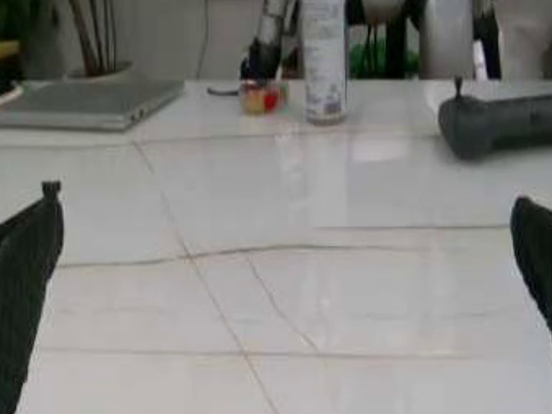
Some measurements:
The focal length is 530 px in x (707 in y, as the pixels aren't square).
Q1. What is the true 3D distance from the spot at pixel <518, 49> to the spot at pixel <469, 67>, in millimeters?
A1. They're about 1398 mm apart.

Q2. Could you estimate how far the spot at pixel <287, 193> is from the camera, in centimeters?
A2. About 55.7 cm from the camera.

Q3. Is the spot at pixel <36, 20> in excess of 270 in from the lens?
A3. No.

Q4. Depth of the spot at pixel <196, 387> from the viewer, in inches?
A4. 13.2 in.

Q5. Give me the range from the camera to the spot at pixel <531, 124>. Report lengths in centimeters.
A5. Depth: 57.0 cm.

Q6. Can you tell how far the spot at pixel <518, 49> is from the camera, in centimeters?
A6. Maybe 223.7 cm.

